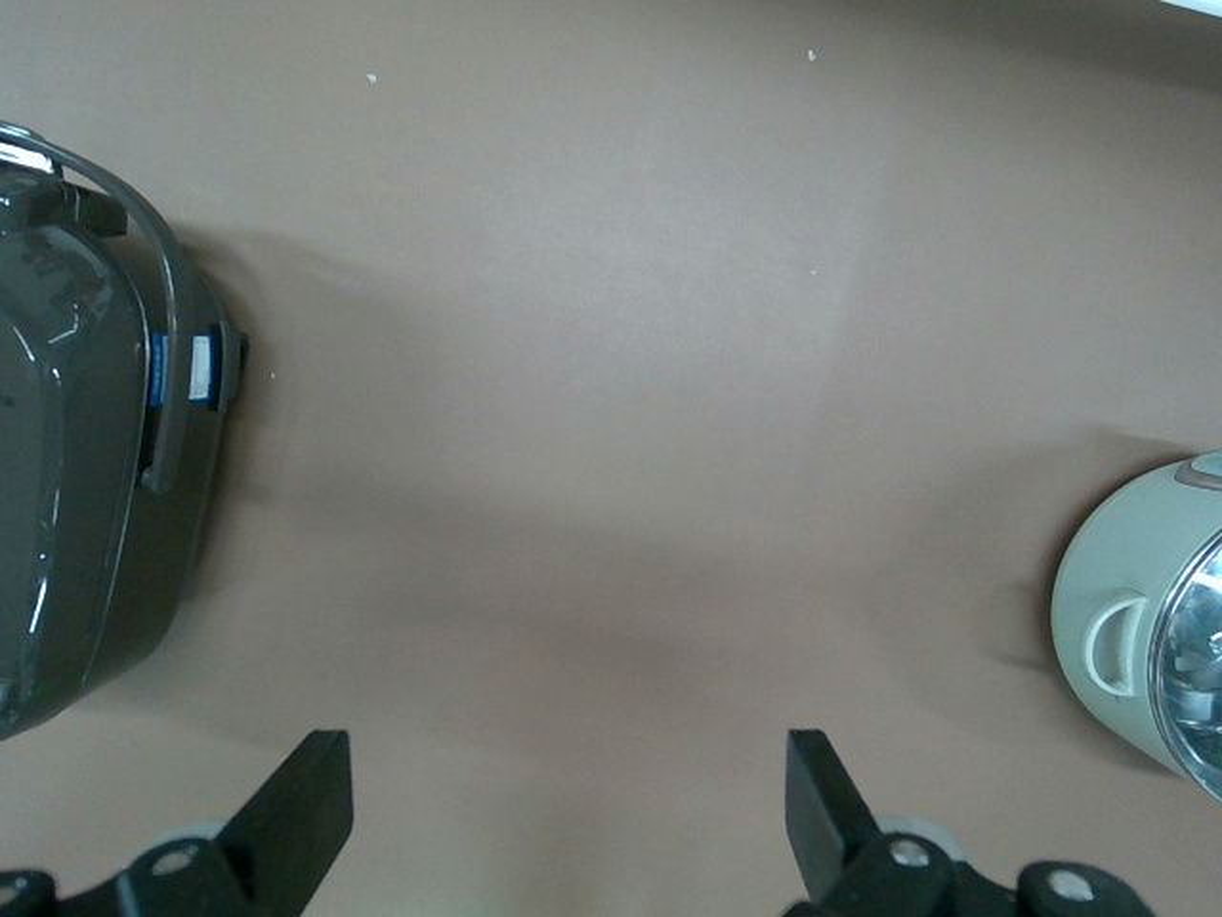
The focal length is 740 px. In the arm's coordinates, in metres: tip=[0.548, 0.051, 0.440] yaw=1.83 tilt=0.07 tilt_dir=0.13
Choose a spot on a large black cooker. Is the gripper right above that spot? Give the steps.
Large black cooker: pixel (86, 449)
Spot straight below the gripper: (609, 455)
Offset right in the picture ≈ -0.309 m
Offset up in the picture ≈ 0.033 m
Picture right, in the arm's axes = (cos(yaw), sin(yaw)) = (cos(1.83), sin(1.83)) = (-0.256, 0.967)
Picture up, in the arm's axes = (-sin(yaw), cos(yaw)) = (-0.967, -0.256)
Move = offset right * picture right + offset up * picture up = -0.309 * (-0.256, 0.967) + 0.033 * (-0.967, -0.256) = (0.047, -0.307) m
New position = tip + move = (0.548, 0.051) + (0.047, -0.307) = (0.595, -0.256) m
Length of the move = sqrt(0.047^2 + (-0.307)^2) = 0.311 m
Lined up (within 0.02 m)? 0.311 >= 0.02, so no
